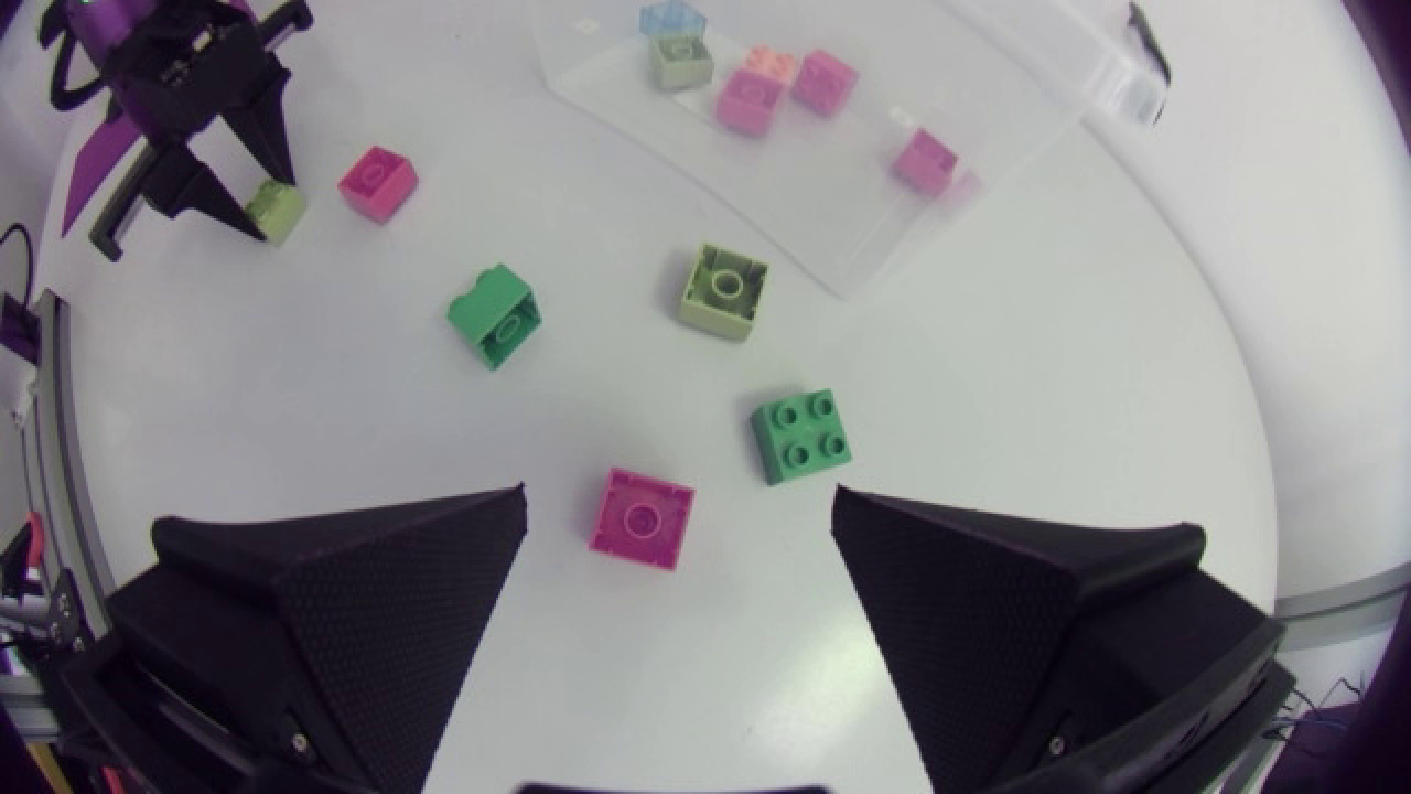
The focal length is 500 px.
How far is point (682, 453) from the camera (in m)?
0.204
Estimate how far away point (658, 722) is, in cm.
16.5
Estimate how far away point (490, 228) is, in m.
0.228
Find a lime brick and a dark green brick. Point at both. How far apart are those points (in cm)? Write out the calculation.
Lime brick: at (722, 287), depth ≈ 21.5 cm
Dark green brick: at (803, 433), depth ≈ 19.3 cm
Offset in the image plane ≈ 6.8 cm
Depth offset = 21.5 - 19.3 = 2.2 cm
Straight-line distance = sqrt(offset in the image plane^2 + depth offset^2) = sqrt(6.8^2 + 2.2^2) = 7.1 cm
